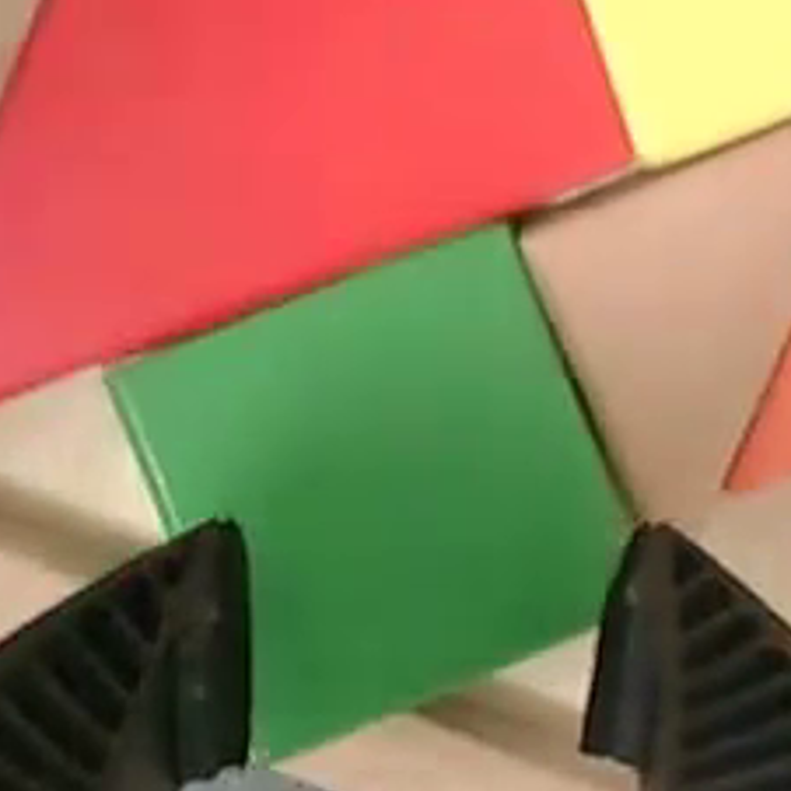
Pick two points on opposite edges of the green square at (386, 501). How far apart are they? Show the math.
Physical size ≈ 3.8 cm
Edges: (303, 294), (460, 684)
Size in the image = sqrt((460 - 303)^2 + (684 - 294)^2) = 420 px
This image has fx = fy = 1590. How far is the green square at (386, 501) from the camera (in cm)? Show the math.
Distance = focal length * physical size / size in the image = 1590 * 3.8 / 420 = 14.4 cm
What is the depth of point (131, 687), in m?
0.110
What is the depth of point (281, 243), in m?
0.134
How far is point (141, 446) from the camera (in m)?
0.137
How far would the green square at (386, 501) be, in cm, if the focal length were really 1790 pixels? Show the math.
Distance = focal length * physical size / size in the image = 1790 * 3.8 / 420 = 16.2 cm
